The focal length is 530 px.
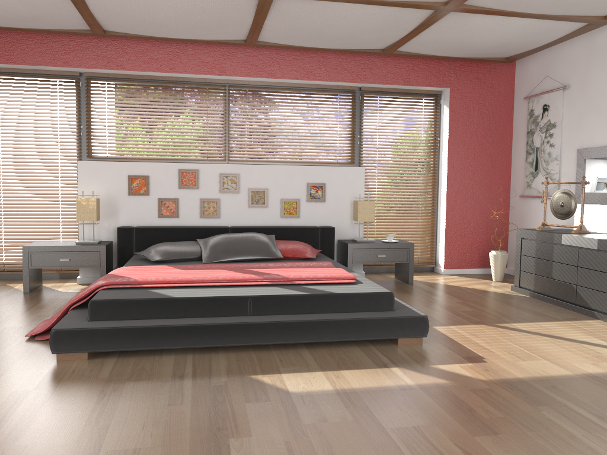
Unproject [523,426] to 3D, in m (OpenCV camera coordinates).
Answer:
(0.90, 0.82, 2.16)

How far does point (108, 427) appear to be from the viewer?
2.10m

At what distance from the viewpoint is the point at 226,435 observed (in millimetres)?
2045

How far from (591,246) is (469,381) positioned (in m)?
2.09

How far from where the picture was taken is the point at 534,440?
6.67 ft

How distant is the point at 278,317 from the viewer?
3158mm

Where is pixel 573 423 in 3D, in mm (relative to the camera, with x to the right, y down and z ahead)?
(1122, 817, 2184)

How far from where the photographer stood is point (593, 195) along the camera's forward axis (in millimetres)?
4797

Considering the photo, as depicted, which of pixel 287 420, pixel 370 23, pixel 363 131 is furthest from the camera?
pixel 363 131

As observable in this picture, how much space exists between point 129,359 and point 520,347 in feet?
7.63

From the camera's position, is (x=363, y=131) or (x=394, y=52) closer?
(x=394, y=52)

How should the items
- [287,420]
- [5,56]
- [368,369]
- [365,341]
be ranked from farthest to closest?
[5,56], [365,341], [368,369], [287,420]

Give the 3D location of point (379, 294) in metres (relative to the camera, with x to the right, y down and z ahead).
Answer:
(0.48, 0.42, 3.34)

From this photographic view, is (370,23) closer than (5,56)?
Yes

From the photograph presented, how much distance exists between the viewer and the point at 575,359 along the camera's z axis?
3030 millimetres

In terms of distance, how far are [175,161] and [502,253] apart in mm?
3568

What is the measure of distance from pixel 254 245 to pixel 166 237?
994mm

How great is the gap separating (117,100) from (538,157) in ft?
14.6

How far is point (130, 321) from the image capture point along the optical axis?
9.89ft

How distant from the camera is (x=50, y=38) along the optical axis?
5.04 metres

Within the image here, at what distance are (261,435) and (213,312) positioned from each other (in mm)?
1202

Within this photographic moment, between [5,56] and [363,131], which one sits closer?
[5,56]

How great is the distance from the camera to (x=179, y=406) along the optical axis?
7.58 ft
